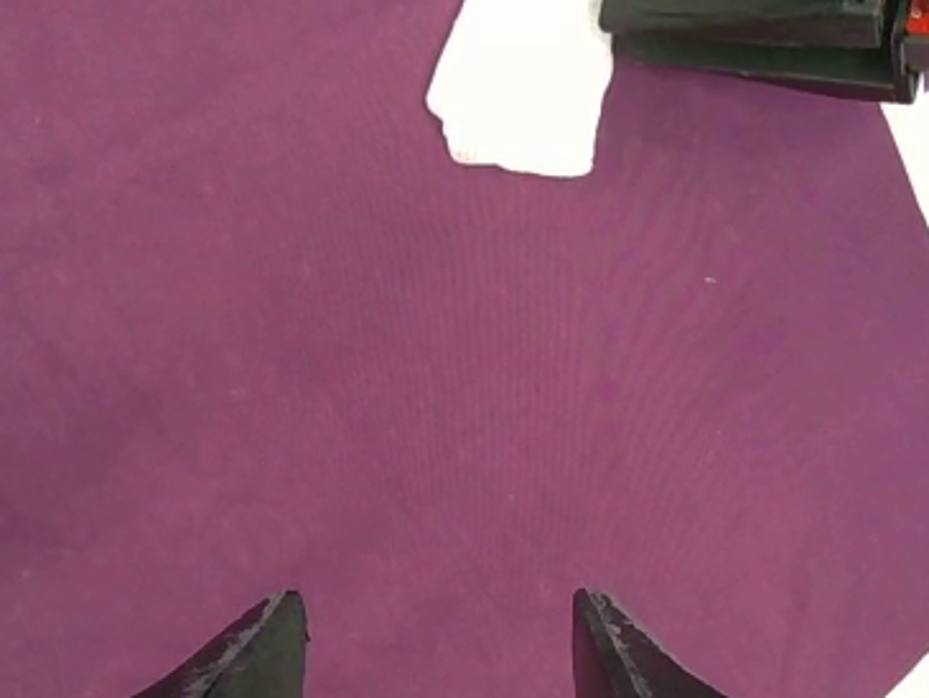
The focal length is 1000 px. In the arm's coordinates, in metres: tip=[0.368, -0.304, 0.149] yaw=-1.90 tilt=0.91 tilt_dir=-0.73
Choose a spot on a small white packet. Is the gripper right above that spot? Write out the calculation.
Small white packet: at (525, 62)
Where the gripper would land: (242, 517)
Error right in the image ≈ 0.084 m
Error up in the image ≈ 0.132 m
Image right, in the arm's axes = (cos(yaw), sin(yaw)) = (cos(-1.90), sin(-1.90)) = (-0.323, -0.946)
Image up, in the arm's axes = (-sin(yaw), cos(yaw)) = (0.946, -0.323)
Move = error right × image right + error up × image up = 0.084 × (-0.323, -0.946) + 0.132 × (0.946, -0.323) = (0.098, -0.122) m
Goal = tip + move = (0.368, -0.304) + (0.098, -0.122) = (0.466, -0.426) m
Length of the move = √(0.098² + (-0.122)²) = 0.156 m
Lined up (within 0.02 m)? 0.156 ≥ 0.02, so no
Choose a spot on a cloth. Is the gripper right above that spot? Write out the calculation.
Cloth: at (103, 314)
Where the gripper would land: (242, 517)
Error right in the image ≈ -0.035 m
Error up in the image ≈ 0.052 m
Image right, in the arm's axes = (cos(yaw), sin(yaw)) = (cos(-1.90), sin(-1.90)) = (-0.323, -0.946)
Image up, in the arm's axes = (-sin(yaw), cos(yaw)) = (0.946, -0.323)
Move = error right × image right + error up × image up = -0.035 × (-0.323, -0.946) + 0.052 × (0.946, -0.323) = (0.060, 0.016) m
Goal = tip + move = (0.368, -0.304) + (0.060, 0.016) = (0.428, -0.288) m
Length of the move = √(0.060² + 0.016²) = 0.062 m
Lined up (within 0.02 m)? 0.062 ≥ 0.02, so no
